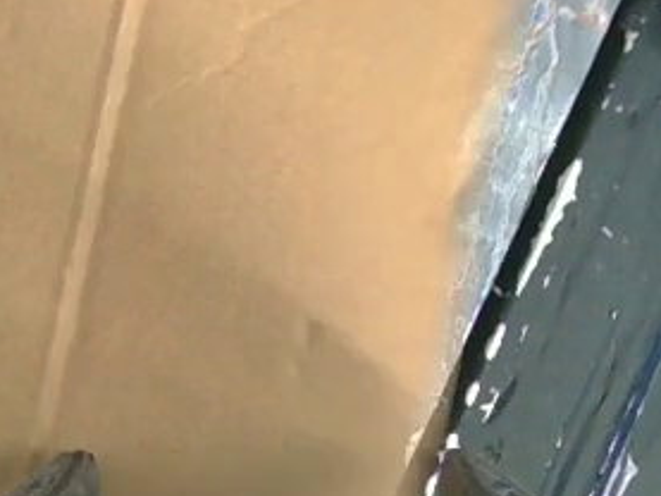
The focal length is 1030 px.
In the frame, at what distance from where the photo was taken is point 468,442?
0.971 feet

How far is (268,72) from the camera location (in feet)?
0.583

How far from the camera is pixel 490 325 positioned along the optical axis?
300 mm

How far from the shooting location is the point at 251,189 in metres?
0.176

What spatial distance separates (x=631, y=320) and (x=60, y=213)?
216 mm

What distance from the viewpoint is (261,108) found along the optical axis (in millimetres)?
177

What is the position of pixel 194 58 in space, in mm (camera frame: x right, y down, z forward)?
(-23, -31, 172)

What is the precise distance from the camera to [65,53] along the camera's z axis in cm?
16.3

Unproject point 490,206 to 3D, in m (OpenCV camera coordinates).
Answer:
(0.045, -0.011, 0.299)

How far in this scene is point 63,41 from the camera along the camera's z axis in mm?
163

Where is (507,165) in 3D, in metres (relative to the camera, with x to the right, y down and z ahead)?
(0.050, -0.023, 0.302)

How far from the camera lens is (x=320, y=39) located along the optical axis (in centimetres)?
18.2

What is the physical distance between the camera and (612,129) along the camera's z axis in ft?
1.064

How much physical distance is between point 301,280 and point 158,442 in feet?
0.122
